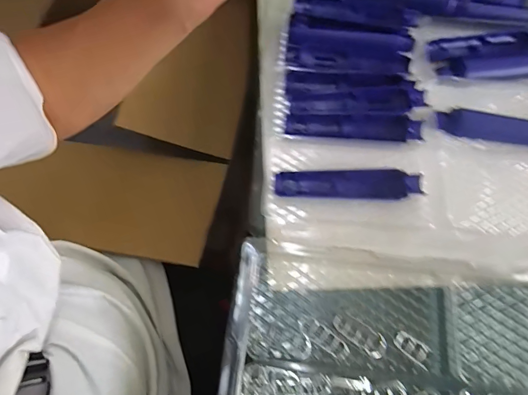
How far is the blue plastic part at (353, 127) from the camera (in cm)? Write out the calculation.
Endpoints: (285, 127), (421, 128)
True span ≈ 16.7 cm
Span in the image = √((421 - 285)² + (128 - 127)²) = 136 px
Focal length ≈ 350 px
Distance from the camera = focal length × true span / span in the image = 350 × 16.7 / 136 = 43.0 cm
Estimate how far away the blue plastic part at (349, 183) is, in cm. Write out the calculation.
Endpoints: (274, 183), (420, 183)
True span ≈ 16.9 cm
Span in the image = 420 - 274 = 146 px
Distance from the camera = focal length × true span / span in the image = 350 × 16.9 / 146 = 40.5 cm
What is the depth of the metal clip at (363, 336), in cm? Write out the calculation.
Endpoints: (335, 315), (385, 353)
True span ≈ 6.2 cm
Span in the image = √((385 - 335)² + (353 - 315)²) = 63 px
Distance from the camera = focal length × true span / span in the image = 350 × 6.2 / 63 = 34.4 cm
